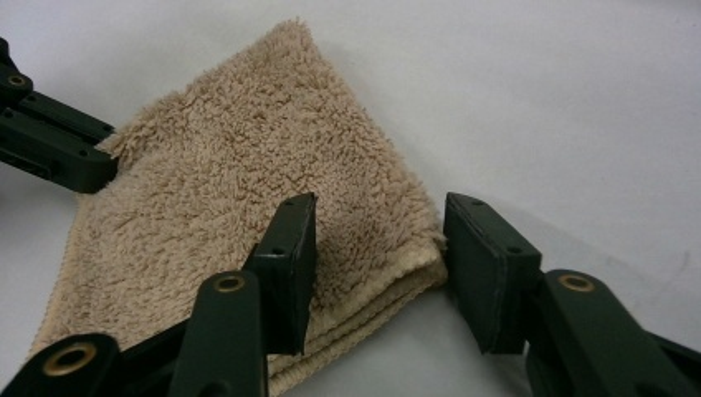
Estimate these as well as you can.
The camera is 11 cm above the table.
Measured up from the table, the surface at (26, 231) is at 0 cm.
